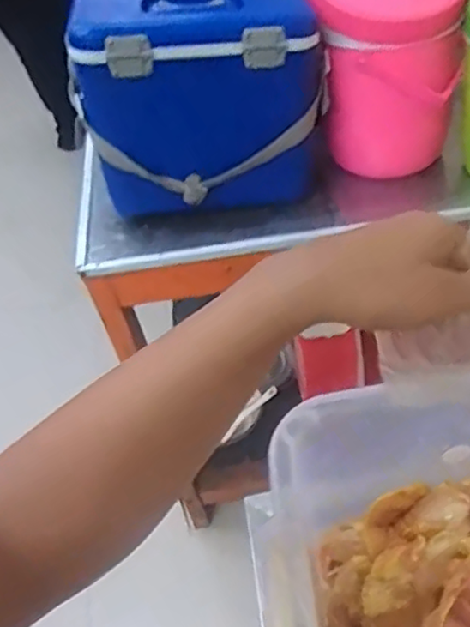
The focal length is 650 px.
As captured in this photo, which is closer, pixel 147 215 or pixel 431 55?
pixel 431 55

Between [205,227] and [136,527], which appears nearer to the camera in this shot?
[136,527]

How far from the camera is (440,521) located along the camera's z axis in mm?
495

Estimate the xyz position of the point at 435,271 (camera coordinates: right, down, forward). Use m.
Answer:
(0.108, -0.023, 0.345)

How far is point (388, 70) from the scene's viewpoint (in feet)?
3.040

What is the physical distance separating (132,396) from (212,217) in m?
0.678

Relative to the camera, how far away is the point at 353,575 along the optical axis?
501 mm

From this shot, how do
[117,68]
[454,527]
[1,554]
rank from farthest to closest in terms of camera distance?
[117,68]
[454,527]
[1,554]

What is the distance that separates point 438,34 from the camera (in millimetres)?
895

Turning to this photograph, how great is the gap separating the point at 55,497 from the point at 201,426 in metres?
0.085

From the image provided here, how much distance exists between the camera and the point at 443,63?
3.031 ft

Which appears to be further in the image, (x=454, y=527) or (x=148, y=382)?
(x=454, y=527)

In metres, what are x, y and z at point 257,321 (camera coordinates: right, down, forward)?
(0.012, 0.004, 0.335)

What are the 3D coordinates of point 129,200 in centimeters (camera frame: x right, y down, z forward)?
(-15.6, -16.8, 100.7)

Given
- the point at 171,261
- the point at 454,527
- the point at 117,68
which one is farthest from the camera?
the point at 171,261

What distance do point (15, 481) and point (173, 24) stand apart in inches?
26.83

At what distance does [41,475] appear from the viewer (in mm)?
354

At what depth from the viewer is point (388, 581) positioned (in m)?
0.476

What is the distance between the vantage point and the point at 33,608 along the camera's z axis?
35.1cm

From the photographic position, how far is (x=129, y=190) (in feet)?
3.259

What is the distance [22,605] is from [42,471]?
0.230 feet

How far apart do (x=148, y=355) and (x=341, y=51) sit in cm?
69.3

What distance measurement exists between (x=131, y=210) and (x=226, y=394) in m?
0.715
